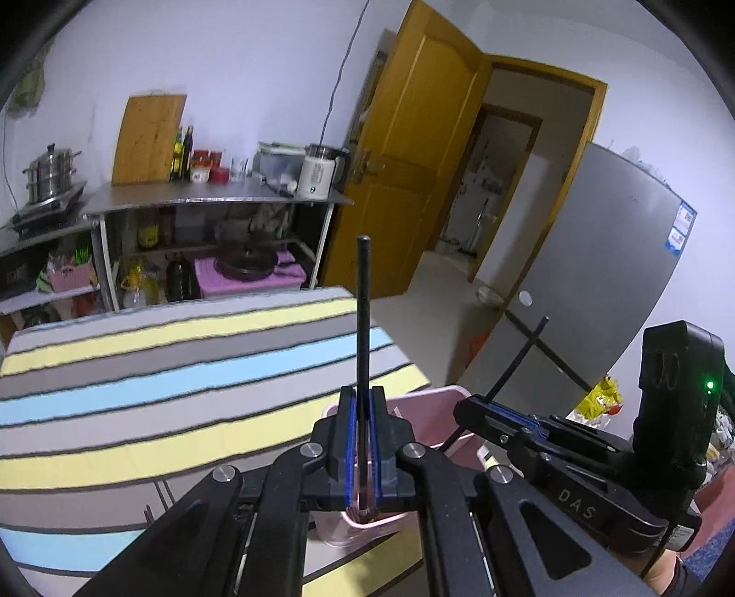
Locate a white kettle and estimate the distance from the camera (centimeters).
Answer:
(316, 171), 105.6 centimeters

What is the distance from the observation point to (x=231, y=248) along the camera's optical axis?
1.235 meters

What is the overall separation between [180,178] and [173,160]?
0.103 metres

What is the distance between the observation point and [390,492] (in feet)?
0.220

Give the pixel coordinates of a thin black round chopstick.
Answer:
[364,317]

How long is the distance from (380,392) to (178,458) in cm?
27.8

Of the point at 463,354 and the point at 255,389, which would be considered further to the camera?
the point at 463,354

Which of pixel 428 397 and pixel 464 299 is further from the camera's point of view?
pixel 464 299

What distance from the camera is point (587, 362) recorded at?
0.765 m

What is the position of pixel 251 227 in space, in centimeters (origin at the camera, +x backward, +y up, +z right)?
(-133.0, 48.9, -58.6)

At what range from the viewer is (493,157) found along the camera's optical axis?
2.926 meters

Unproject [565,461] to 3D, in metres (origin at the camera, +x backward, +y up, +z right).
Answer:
(-0.094, -0.065, 0.093)

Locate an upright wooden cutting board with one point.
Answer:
(149, 140)

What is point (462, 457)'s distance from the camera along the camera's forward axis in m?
0.253

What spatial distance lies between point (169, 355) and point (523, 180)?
300.5 centimetres

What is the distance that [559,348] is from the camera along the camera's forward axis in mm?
853

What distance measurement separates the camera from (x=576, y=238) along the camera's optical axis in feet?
2.416

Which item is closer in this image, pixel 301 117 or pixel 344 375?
pixel 344 375

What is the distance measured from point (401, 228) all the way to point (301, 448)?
178.1 cm

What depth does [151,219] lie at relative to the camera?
981mm
